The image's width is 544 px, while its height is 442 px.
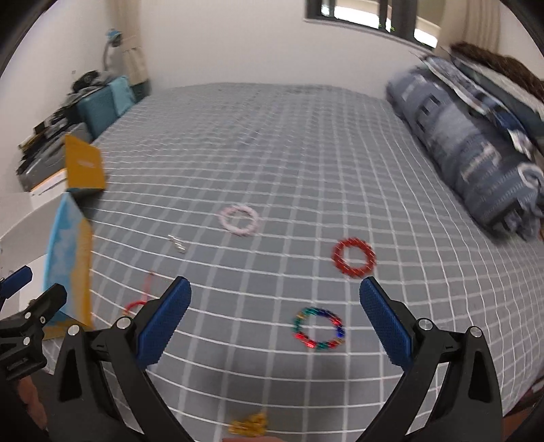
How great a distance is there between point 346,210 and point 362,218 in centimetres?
3.7

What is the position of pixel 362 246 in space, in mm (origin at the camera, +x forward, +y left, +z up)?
(329, -142, -42)

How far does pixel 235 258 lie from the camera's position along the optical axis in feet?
1.026

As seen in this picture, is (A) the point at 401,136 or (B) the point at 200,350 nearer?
(B) the point at 200,350

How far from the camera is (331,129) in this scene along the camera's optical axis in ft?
2.221

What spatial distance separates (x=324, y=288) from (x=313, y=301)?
2.7 cm

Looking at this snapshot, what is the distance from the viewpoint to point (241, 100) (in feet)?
2.692

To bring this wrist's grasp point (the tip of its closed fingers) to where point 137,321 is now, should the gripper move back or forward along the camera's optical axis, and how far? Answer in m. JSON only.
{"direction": "back", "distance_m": 0.066}

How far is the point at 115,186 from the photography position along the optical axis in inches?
17.38

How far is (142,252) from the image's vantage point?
1.006ft

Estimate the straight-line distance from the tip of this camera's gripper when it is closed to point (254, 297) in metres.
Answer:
0.160

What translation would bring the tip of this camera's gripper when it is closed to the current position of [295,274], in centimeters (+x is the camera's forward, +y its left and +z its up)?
(16.8, -2.4, -4.1)

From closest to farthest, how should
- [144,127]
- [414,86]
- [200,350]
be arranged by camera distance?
[200,350] → [414,86] → [144,127]

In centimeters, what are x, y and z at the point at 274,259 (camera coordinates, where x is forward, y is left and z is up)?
(31.5, 0.6, -5.9)

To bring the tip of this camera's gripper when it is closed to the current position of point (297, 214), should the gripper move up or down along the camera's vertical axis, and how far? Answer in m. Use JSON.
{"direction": "up", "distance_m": 0.050}

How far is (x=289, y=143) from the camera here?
1.946ft

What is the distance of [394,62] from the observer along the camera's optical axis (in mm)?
702

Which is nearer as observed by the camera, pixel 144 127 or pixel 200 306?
pixel 200 306

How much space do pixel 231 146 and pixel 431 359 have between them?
62.0 cm

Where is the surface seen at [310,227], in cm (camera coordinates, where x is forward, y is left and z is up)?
(36.4, -5.8, -1.1)

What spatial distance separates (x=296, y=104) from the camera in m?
0.789

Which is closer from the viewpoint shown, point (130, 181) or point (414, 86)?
point (130, 181)

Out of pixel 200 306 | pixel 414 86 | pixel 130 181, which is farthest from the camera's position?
pixel 414 86

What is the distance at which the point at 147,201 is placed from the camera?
0.399m

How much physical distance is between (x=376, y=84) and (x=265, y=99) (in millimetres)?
591

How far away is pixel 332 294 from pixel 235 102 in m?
0.862

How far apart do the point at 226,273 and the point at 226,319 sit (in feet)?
0.227
